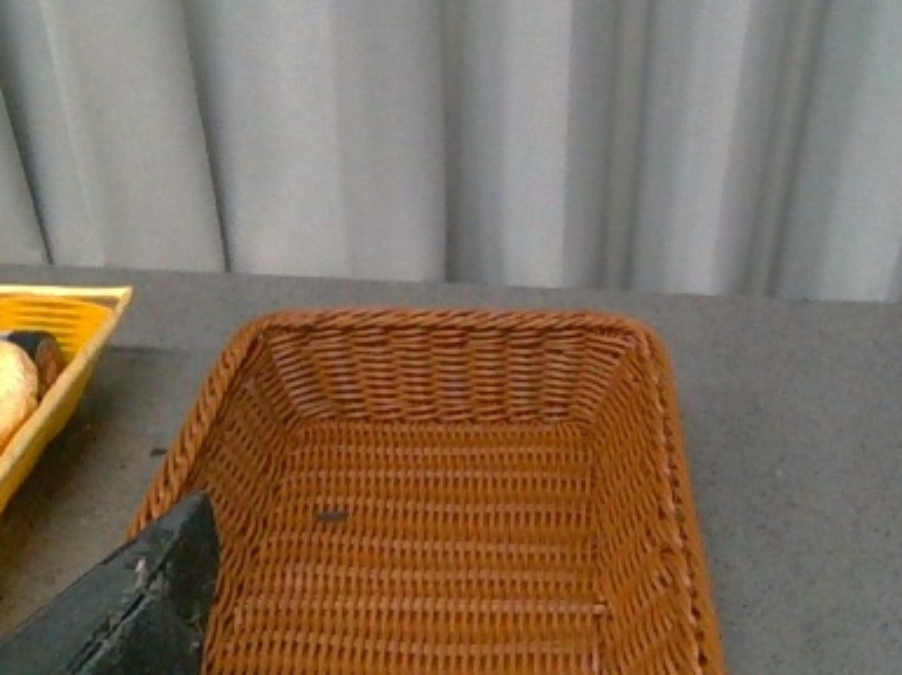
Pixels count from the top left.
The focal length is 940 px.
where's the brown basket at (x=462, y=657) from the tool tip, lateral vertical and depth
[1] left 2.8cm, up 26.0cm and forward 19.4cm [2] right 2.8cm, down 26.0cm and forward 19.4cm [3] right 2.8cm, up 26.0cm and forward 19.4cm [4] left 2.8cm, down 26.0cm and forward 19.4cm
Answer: 4
